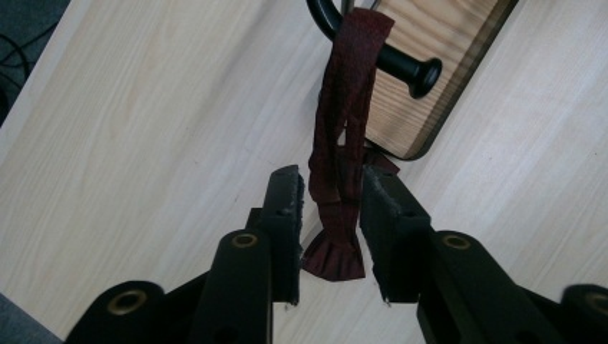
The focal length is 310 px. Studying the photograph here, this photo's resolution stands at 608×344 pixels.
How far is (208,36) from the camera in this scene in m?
0.295

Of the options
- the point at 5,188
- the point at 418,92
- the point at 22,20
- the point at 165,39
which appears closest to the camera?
the point at 418,92

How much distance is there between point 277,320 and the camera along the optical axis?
291mm

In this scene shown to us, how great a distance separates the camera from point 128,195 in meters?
0.308

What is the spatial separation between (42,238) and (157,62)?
0.220 m

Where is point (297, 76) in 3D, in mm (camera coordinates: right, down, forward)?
(-6, -88, 286)

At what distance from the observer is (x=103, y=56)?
1.013 feet

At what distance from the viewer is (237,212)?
29.4 cm

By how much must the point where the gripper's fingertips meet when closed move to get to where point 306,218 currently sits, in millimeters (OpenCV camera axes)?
(-8, 35, 173)

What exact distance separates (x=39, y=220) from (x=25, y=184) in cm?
4.1

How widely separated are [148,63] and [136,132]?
6.8cm

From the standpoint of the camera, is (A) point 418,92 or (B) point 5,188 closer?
(A) point 418,92

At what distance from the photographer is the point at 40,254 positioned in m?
0.323

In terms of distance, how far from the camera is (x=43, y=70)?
1.042 feet

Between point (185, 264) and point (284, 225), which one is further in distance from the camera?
point (185, 264)

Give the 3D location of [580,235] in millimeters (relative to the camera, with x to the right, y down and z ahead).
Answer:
(233, 54, 261)

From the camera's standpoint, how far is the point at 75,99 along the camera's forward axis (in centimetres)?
31.4

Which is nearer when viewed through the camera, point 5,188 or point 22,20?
point 5,188

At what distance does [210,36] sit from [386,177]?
264 millimetres

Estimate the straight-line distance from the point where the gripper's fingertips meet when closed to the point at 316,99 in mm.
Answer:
186

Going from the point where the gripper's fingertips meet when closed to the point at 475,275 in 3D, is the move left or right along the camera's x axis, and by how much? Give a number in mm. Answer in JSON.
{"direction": "right", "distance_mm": 24}

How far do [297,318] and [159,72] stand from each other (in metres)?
0.270

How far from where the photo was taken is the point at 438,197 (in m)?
0.274

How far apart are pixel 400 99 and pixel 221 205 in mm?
190

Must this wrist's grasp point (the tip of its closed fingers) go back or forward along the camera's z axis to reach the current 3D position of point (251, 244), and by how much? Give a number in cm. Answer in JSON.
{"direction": "back", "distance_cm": 4.3}

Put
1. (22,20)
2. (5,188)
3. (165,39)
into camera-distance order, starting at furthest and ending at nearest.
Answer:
(22,20) > (5,188) > (165,39)

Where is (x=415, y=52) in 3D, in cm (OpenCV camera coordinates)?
(9.6, -10.4, 26.8)
